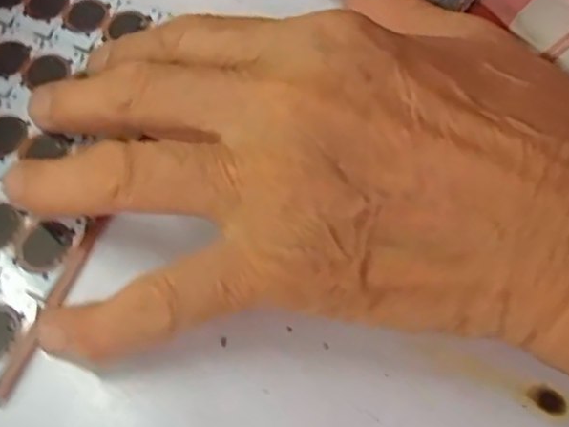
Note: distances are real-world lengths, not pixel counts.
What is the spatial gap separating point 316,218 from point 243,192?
1.9 centimetres

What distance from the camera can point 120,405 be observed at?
0.179 meters

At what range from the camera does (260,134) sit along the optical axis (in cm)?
15.8

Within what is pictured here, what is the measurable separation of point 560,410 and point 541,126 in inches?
3.10

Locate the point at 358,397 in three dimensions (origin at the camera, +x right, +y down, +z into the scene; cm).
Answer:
(1.9, 4.9, 18.0)

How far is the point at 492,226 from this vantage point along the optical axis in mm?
149

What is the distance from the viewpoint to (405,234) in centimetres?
15.3

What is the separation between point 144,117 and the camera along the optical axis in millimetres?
173

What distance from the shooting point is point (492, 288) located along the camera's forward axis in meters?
0.151

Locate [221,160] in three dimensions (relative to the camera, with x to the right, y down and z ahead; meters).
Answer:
(-0.017, -0.014, 0.161)

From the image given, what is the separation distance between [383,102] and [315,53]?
22 mm

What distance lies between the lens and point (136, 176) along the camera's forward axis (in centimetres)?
16.2

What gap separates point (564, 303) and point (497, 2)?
4.11 inches

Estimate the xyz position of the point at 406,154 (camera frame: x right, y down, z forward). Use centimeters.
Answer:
(2.8, -1.4, 15.3)

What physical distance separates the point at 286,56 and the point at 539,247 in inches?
2.93

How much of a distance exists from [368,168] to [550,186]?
0.127ft

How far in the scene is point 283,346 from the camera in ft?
0.608

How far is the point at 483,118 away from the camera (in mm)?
156
